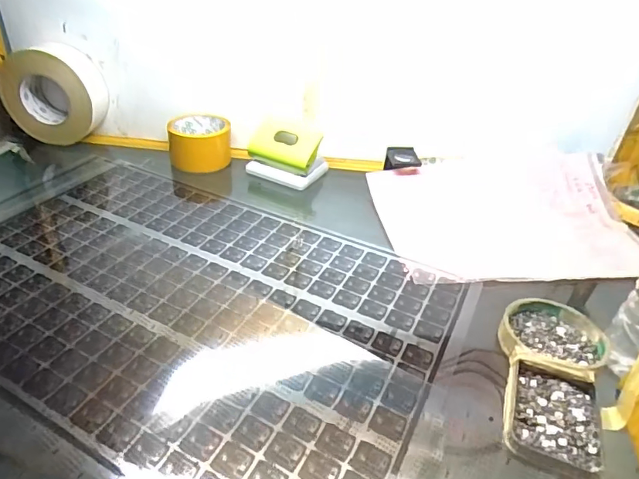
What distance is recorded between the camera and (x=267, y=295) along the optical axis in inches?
18.59

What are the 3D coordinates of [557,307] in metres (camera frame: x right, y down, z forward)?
(0.226, 0.065, 0.474)

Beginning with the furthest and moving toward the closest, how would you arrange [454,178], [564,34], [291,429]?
[564,34], [454,178], [291,429]

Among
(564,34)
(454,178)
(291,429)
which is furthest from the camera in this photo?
(564,34)

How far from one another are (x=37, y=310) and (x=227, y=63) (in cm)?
51.8

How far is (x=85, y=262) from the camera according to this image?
49.1 cm

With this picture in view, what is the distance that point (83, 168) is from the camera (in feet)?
2.245

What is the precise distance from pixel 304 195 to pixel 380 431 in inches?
16.10

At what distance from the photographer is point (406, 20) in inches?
31.48

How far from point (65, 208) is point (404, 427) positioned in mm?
474

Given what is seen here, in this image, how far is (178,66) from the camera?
0.750 m

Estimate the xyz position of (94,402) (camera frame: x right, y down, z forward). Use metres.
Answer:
(-0.174, 0.127, 0.353)

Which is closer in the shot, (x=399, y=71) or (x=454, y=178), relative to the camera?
(x=454, y=178)

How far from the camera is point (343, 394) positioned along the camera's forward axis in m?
0.383

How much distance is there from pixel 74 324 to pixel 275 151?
14.06 inches

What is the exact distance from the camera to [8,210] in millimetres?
563

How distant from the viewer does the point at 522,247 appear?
57.8cm

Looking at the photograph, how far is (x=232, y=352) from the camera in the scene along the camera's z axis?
40.7cm

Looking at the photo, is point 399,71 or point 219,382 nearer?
point 219,382

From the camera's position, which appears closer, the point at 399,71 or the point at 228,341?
the point at 228,341

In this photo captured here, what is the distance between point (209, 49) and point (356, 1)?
0.250 metres

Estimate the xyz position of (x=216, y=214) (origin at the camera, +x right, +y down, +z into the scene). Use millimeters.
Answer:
(-131, -32, 592)

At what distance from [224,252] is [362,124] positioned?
0.424 meters
